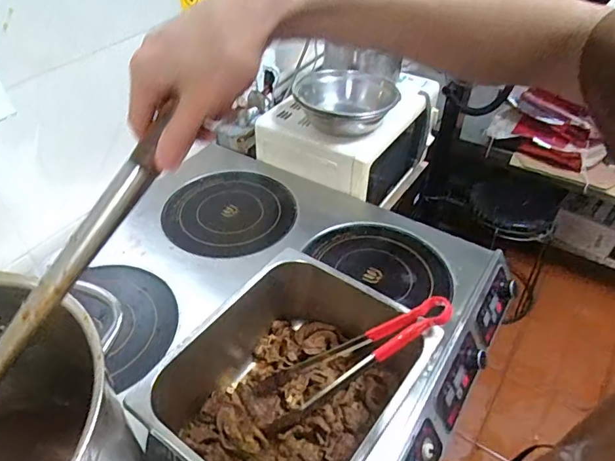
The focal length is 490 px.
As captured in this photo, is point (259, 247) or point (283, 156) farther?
point (283, 156)

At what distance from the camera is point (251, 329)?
75.2 centimetres

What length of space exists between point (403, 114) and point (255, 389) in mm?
798

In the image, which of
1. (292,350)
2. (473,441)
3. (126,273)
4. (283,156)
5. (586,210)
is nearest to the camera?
(292,350)

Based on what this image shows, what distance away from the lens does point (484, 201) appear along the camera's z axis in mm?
1764

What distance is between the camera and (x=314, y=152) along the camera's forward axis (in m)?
1.07

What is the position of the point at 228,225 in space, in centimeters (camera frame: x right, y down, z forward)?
(-16.3, -1.0, 100.2)

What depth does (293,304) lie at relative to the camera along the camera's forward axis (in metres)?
0.78

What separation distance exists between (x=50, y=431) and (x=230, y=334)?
0.26 m

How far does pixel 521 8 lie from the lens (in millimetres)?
401

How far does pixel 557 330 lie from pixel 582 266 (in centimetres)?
27.4

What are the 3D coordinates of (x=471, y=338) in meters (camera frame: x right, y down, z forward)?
(0.269, 0.179, 0.816)

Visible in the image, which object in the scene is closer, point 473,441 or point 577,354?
point 473,441

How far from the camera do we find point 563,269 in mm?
1989

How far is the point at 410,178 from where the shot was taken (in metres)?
1.47

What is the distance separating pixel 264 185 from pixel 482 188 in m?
1.02

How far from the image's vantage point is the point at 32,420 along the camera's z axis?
57.2 centimetres

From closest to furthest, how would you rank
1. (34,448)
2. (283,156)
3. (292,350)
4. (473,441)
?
(34,448) → (292,350) → (283,156) → (473,441)

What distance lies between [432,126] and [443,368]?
2.574 ft

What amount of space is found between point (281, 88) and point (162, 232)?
58.8cm

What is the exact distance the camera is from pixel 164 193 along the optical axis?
1116 millimetres

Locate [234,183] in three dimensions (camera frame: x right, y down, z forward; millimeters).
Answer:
(-164, -107, 1090)

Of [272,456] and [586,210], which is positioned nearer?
[272,456]
